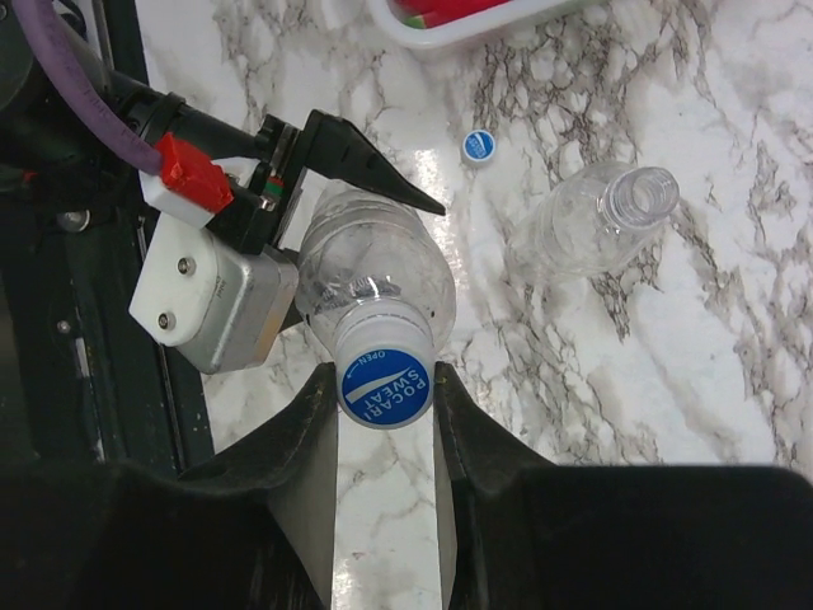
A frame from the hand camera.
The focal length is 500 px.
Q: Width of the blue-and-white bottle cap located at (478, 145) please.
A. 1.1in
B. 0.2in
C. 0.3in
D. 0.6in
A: A
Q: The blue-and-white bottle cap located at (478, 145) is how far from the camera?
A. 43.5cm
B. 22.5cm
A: A
